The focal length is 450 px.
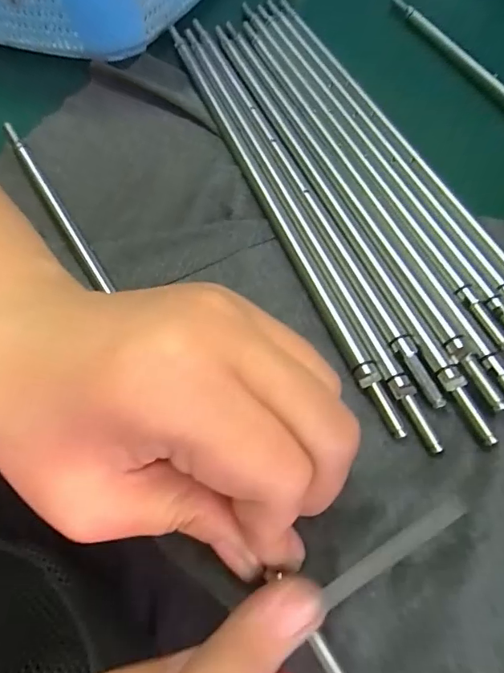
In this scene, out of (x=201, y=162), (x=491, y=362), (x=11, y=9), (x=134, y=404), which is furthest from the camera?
(x=11, y=9)

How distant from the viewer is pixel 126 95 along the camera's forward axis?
257mm

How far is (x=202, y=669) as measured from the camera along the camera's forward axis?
109 millimetres

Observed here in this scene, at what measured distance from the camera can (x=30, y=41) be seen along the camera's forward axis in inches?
10.91

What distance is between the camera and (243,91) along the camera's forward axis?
0.240m

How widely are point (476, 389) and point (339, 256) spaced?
70mm

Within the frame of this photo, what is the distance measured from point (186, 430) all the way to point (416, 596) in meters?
0.080

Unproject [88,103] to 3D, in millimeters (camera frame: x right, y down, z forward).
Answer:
(-94, -134, 257)

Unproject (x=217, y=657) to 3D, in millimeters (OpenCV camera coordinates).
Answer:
(-9, 78, 110)

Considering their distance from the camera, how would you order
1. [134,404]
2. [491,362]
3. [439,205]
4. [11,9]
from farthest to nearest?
[11,9] > [439,205] > [491,362] > [134,404]

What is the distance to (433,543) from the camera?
0.124 meters

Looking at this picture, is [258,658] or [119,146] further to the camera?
[119,146]

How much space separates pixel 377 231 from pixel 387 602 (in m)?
0.130

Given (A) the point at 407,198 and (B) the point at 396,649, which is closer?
(B) the point at 396,649

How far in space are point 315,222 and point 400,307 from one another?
5.2cm

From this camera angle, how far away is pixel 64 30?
10.18 inches

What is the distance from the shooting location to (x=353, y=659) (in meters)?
0.119

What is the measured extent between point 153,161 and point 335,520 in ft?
0.614

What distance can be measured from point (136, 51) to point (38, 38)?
0.193ft

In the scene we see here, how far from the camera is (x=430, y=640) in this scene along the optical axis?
115mm

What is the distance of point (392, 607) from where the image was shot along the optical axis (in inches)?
4.74

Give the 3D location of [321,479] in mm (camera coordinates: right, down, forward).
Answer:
(17, 35, 111)

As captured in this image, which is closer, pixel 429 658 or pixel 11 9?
pixel 429 658
